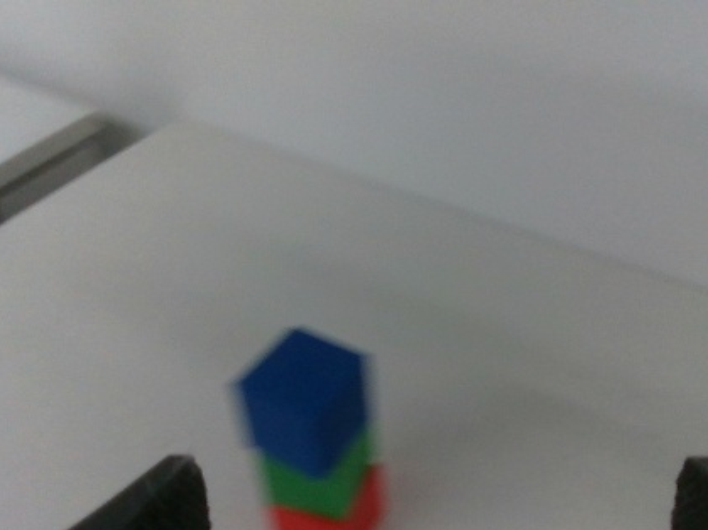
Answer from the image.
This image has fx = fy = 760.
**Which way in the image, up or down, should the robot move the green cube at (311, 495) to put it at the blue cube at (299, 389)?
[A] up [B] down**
A

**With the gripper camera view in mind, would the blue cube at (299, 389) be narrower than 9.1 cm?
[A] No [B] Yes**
B

